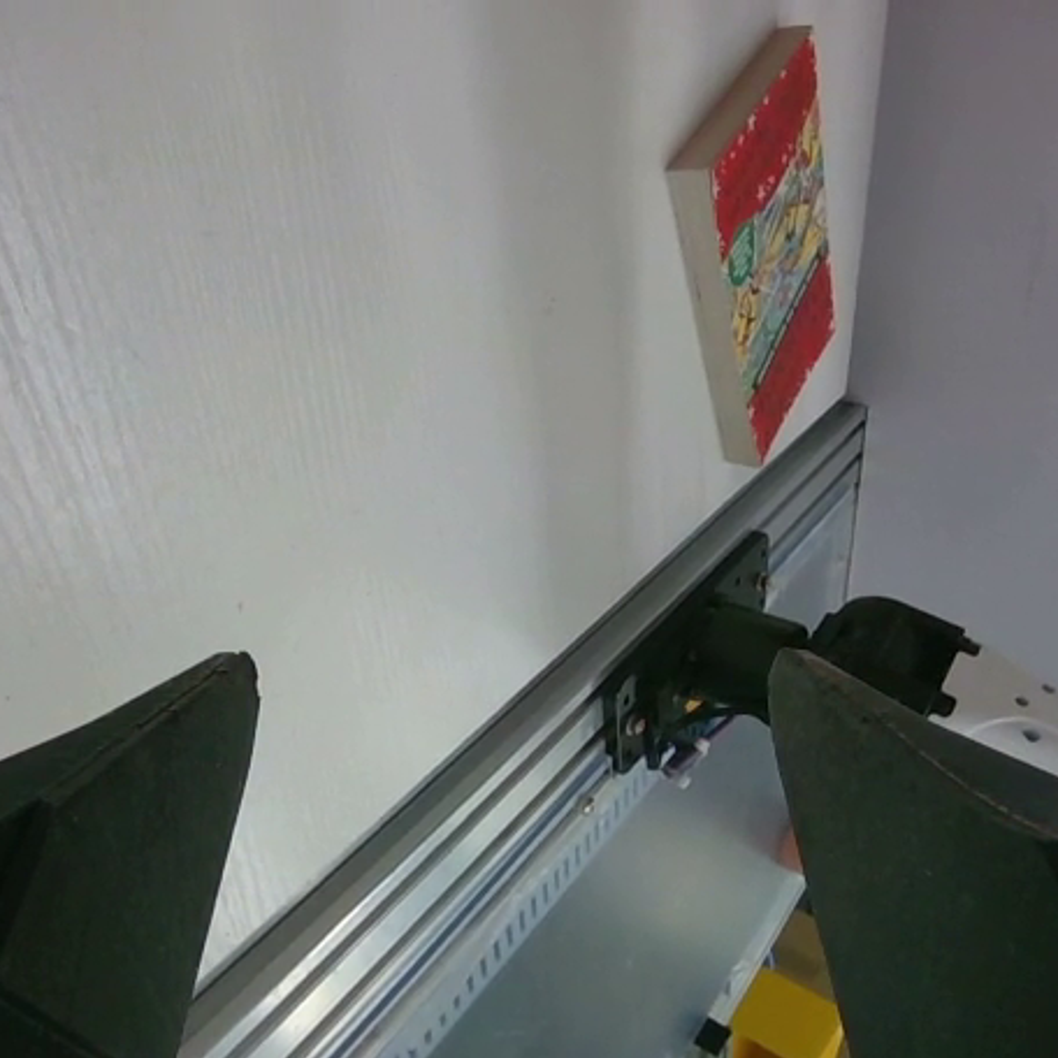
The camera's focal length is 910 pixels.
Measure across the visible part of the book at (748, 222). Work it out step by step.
True span ~ 20.8 cm
Edges: (739, 78), (765, 455)
Span in the image = sqrt((765 - 739)**2 + (455 - 78)**2) = 378 px
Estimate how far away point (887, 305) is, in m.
0.703
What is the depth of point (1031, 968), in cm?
7.3
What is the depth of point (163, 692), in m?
0.123
